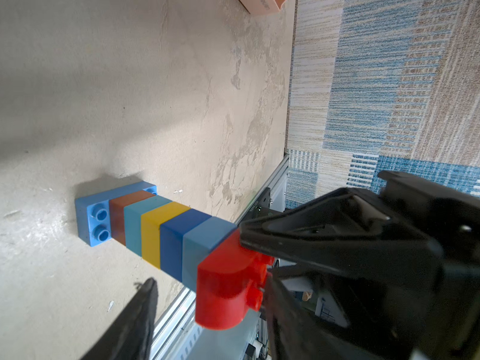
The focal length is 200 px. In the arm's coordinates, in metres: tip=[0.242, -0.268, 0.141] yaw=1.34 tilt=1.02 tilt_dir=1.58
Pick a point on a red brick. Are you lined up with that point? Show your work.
Red brick: at (223, 289)
Where the gripper would land if it went straight down: (214, 288)
Offset right in the picture ≈ 0.001 m
Offset up in the picture ≈ -0.001 m
Picture right, in the arm's axes = (cos(yaw), sin(yaw)) = (cos(1.34), sin(1.34)) = (0.229, 0.973)
Picture up, in the arm's axes = (-sin(yaw), cos(yaw)) = (-0.973, 0.229)
Move = offset right * picture right + offset up * picture up = 0.001 * (0.229, 0.973) + (-0.001) * (-0.973, 0.229) = (0.001, 0.001) m
Target = tip + move = (0.242, -0.268) + (0.001, 0.001) = (0.243, -0.267) m
Length of the move = sqrt(0.001^2 + 0.001^2) = 0.001 m
Lined up (within 0.02 m)? 0.001 < 0.02, so yes
